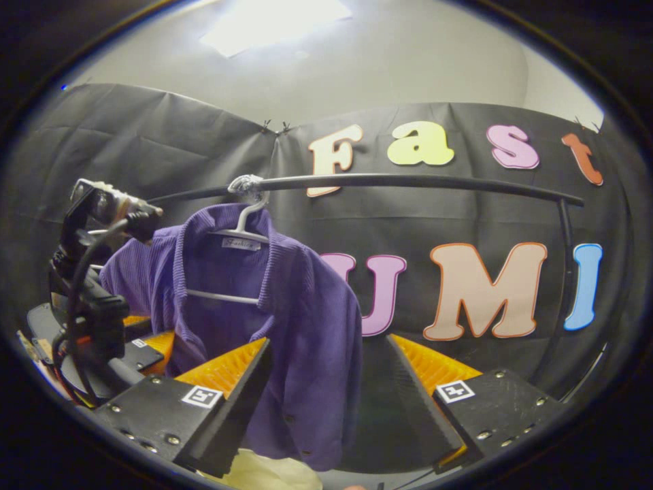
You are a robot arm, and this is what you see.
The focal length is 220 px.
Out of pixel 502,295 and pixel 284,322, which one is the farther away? Pixel 502,295.
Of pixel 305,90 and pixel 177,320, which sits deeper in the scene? Pixel 305,90.
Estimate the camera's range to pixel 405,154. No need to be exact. 696 mm.
